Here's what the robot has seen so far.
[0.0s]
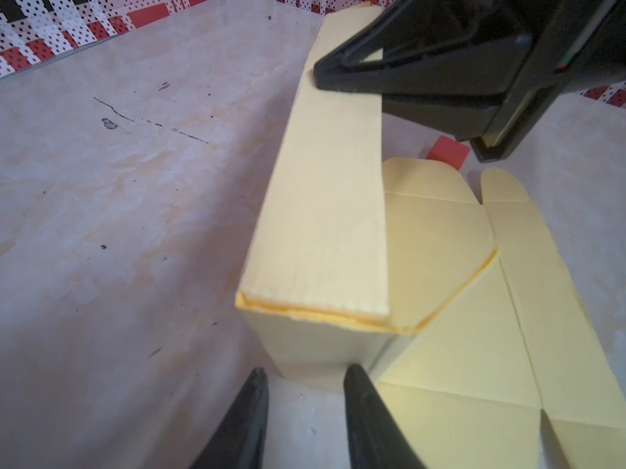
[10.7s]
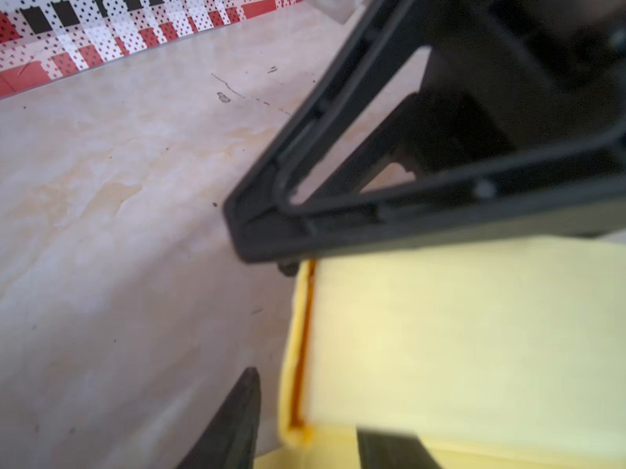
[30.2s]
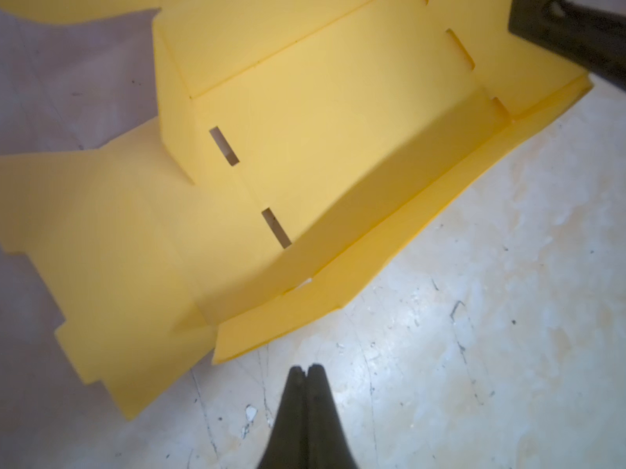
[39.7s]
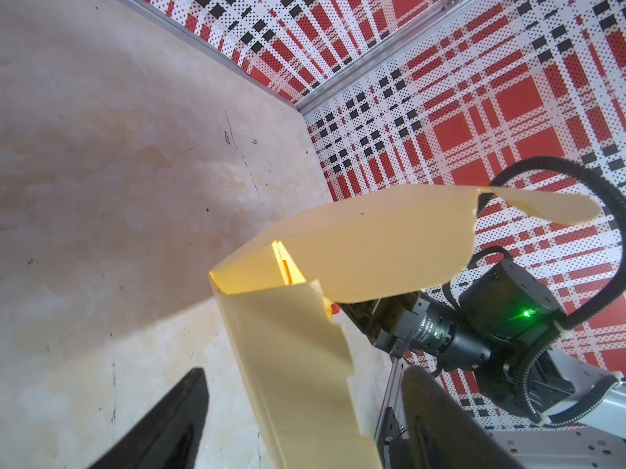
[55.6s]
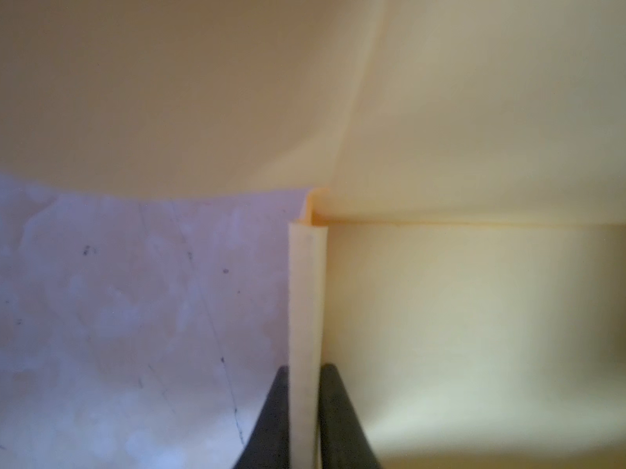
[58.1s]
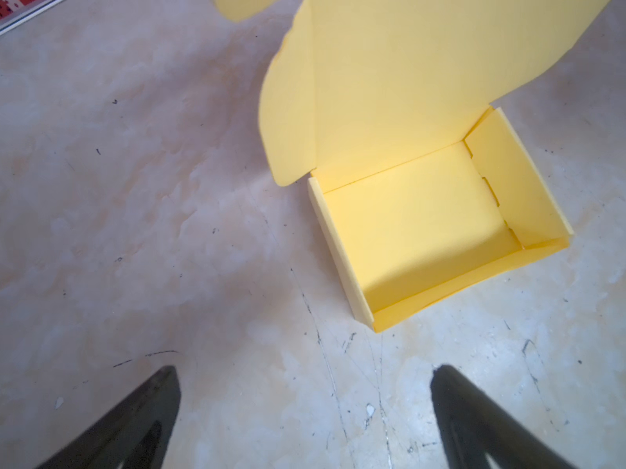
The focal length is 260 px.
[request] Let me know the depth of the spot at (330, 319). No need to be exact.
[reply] Around 204 millimetres.
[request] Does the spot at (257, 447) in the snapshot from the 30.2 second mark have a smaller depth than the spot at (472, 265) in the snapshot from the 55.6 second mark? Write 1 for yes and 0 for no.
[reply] 0
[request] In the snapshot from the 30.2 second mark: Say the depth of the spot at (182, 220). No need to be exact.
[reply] Around 127 millimetres.
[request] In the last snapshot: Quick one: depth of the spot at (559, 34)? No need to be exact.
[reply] Around 155 millimetres.
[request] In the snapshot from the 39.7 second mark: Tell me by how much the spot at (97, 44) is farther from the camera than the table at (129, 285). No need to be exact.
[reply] Around 46 millimetres.
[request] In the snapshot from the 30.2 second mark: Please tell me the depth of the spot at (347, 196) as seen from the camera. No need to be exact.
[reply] Around 143 millimetres.
